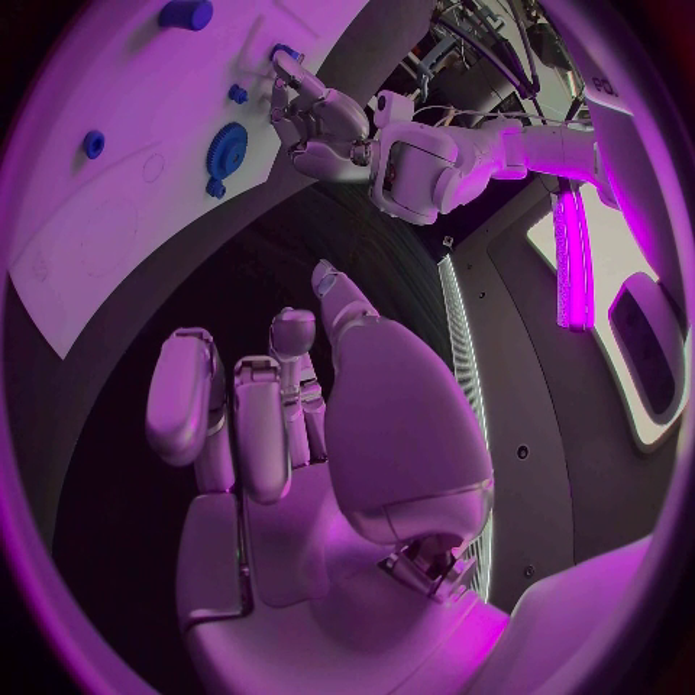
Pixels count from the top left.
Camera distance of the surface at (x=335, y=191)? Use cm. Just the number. 146.1
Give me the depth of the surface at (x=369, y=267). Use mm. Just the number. 1360
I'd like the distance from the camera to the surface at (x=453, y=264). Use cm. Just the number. 268.3
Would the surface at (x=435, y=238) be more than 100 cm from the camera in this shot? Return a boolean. True
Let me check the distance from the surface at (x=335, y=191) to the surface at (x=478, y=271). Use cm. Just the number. 196.7
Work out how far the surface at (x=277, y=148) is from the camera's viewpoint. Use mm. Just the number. 279
